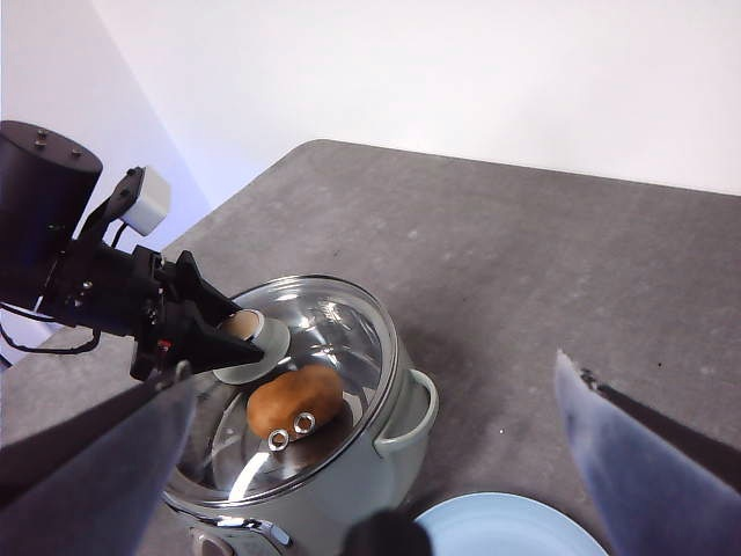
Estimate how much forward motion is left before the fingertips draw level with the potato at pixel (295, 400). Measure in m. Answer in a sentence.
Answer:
The fingertips would come level with the potato at pixel (295, 400) after a forward move of 0.286 m.
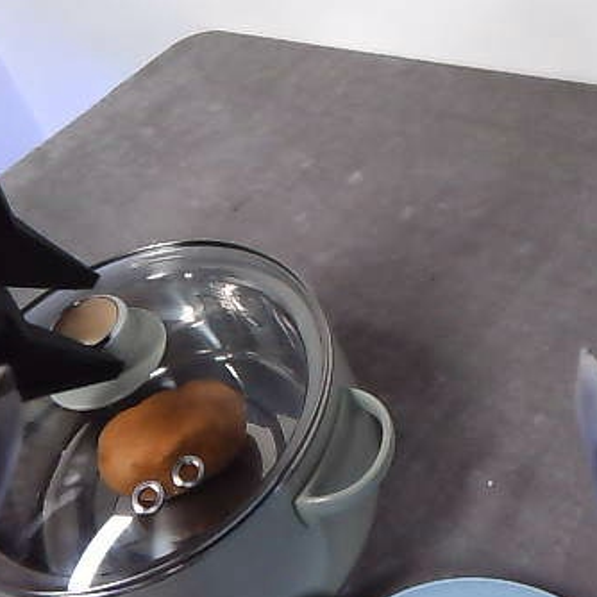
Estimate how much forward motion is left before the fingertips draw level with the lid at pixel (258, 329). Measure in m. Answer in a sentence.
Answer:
The fingertips would come level with the lid at pixel (258, 329) after a forward move of 0.358 m.
